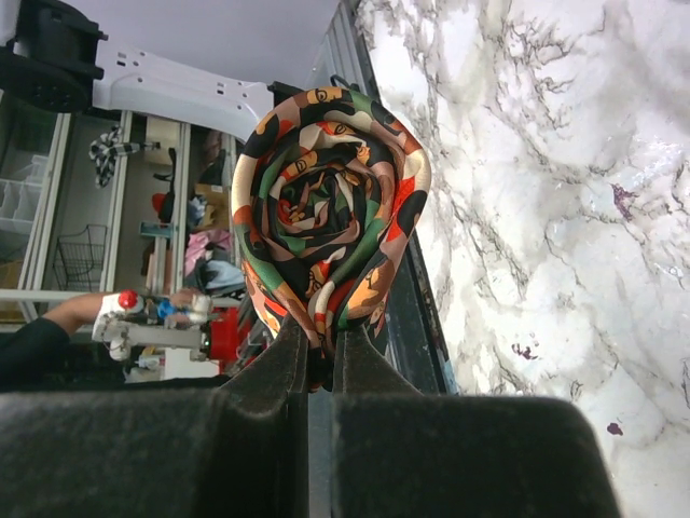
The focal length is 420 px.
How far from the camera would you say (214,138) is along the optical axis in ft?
9.448

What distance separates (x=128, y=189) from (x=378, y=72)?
2267 millimetres

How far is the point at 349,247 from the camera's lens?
0.418ft

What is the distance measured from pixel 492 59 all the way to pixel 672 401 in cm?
31.1

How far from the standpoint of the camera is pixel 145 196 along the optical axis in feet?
8.083

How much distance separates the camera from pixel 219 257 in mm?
2242

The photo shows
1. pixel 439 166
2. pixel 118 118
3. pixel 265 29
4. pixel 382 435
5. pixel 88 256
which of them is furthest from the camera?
pixel 118 118

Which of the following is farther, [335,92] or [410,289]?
[410,289]

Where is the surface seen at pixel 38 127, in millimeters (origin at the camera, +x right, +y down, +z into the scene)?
(-1669, -718, 2254)

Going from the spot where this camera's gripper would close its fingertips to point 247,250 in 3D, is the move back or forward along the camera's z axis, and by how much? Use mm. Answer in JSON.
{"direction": "back", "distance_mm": 27}

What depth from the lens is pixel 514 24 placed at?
0.366m

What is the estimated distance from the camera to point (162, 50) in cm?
75.5

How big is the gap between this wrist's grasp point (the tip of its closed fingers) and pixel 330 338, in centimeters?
3.6

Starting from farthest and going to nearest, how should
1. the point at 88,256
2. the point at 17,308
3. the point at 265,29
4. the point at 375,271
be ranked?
the point at 88,256, the point at 17,308, the point at 265,29, the point at 375,271

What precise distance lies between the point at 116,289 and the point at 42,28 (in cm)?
190.9

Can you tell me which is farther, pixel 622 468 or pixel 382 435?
pixel 622 468

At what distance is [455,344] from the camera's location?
0.410m

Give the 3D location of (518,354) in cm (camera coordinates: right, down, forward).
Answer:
(13.8, 7.6, 34.2)

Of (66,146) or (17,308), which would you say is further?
(66,146)

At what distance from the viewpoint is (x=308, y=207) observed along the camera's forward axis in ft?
0.461

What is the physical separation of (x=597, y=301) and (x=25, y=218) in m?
2.478

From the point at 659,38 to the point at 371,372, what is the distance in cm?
30.1

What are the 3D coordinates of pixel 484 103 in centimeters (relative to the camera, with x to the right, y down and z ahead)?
(12.8, -14.8, 39.5)

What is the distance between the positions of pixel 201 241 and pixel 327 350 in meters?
2.291

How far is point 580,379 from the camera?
0.956 ft

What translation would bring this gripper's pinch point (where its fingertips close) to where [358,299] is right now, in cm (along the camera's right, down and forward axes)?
(0.9, -1.0, -3.8)

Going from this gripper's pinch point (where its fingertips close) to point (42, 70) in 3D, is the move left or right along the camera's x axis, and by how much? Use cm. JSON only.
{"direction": "left", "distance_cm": 27.8}
